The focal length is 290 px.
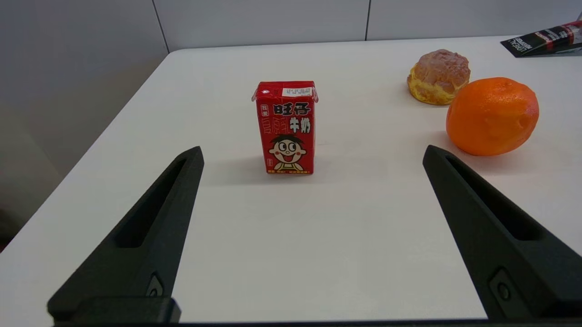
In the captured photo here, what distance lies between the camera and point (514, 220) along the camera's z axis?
0.082 m

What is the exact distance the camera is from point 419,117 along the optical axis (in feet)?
1.201

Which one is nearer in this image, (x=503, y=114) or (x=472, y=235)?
(x=472, y=235)

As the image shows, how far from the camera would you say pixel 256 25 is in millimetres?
568

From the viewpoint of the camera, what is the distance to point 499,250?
7.7 cm

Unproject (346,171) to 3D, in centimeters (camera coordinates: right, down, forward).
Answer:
(5.2, 0.4, 29.8)

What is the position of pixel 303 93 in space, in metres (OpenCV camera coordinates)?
(0.006, -0.062, 0.246)

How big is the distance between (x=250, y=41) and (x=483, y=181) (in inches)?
22.67

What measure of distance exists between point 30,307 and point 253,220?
0.166 metres

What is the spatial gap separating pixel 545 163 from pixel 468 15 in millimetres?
397

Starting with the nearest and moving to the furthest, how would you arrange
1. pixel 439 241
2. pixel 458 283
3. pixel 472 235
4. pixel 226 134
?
pixel 472 235 < pixel 458 283 < pixel 439 241 < pixel 226 134

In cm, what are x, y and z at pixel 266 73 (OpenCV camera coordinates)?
(-4.8, -15.6, 48.6)

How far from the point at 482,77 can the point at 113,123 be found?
53.9cm

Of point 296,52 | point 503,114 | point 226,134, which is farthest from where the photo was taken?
point 296,52

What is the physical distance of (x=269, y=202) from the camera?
27.0cm

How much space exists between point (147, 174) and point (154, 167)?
0.012 metres

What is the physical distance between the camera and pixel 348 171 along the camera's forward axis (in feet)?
0.972

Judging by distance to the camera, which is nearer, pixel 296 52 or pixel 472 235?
pixel 472 235

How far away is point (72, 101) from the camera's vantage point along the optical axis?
67.3 cm

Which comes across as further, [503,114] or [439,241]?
[503,114]

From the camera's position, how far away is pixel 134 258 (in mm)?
70

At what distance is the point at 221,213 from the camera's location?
262 millimetres

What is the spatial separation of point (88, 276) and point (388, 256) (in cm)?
20.2
